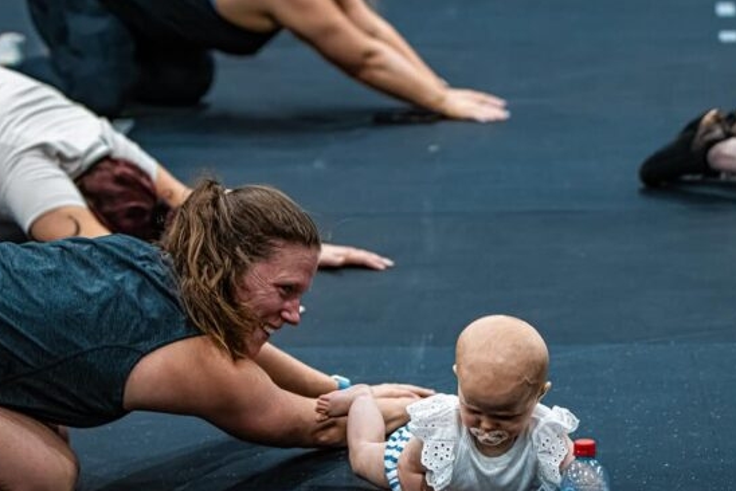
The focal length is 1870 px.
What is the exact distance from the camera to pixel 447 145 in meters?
6.24

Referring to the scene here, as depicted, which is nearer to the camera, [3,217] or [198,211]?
[198,211]

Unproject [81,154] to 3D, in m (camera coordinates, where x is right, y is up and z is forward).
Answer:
(-0.73, 0.23, 4.77)

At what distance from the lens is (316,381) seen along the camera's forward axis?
3963mm

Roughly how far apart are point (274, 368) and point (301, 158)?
2335 mm

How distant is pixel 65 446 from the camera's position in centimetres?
376

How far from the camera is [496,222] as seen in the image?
17.9 ft

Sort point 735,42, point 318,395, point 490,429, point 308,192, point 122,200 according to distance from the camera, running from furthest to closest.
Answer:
point 735,42 > point 308,192 > point 122,200 > point 318,395 > point 490,429

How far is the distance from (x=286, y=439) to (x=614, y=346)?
3.32 feet

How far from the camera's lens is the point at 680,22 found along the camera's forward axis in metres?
7.64

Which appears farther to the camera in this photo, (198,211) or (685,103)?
(685,103)

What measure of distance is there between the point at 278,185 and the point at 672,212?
1.23 metres

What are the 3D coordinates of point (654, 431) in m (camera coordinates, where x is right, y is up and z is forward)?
(0.61, -0.40, 3.97)

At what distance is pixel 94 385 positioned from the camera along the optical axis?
3.57 metres

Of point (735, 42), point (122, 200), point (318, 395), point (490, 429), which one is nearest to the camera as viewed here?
point (490, 429)

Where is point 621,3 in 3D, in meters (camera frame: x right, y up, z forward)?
(1.08, 1.03, 8.01)

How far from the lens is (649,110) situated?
21.2 ft

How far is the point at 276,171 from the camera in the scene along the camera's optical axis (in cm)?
602

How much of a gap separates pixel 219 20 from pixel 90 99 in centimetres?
54

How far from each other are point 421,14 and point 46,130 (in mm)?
3429

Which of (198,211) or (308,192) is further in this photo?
(308,192)

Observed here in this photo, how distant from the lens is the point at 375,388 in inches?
154

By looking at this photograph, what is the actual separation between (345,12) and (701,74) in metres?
1.36
